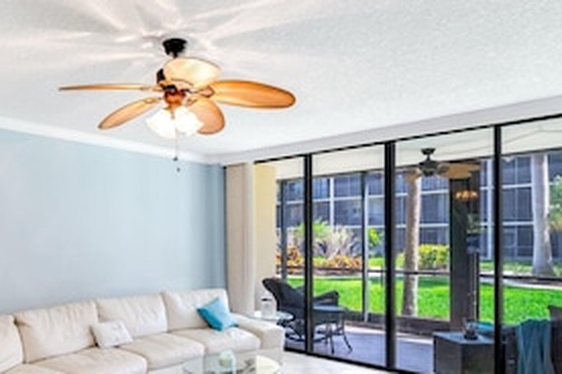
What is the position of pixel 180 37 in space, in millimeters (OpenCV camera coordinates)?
(-601, -823, 2610)

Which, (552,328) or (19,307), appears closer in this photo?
(19,307)

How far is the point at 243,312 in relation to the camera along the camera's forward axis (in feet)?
20.2

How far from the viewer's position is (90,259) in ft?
15.5

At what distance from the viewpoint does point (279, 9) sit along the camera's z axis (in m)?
2.46

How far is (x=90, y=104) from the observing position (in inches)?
147

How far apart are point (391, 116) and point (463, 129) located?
0.69 metres

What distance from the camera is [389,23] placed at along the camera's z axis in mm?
2778

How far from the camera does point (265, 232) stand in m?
6.52

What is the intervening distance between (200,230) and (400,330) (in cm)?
277

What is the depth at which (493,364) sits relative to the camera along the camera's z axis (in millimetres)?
4814

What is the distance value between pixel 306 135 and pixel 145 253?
238cm

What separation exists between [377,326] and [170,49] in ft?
13.7

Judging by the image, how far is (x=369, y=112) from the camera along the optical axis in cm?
467

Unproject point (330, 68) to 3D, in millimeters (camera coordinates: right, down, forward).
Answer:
(269, -780, 3398)

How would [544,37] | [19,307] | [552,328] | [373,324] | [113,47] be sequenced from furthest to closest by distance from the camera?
1. [373,324]
2. [552,328]
3. [19,307]
4. [544,37]
5. [113,47]

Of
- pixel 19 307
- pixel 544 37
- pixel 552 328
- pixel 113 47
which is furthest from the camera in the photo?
pixel 552 328

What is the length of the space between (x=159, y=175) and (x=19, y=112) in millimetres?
2159

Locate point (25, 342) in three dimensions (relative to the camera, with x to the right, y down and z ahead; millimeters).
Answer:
(-2197, 1337, 3415)

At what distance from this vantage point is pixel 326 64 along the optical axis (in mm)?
3307

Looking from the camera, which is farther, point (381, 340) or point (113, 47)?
point (381, 340)

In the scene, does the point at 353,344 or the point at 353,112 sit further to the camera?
the point at 353,344

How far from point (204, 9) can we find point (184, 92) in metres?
0.42
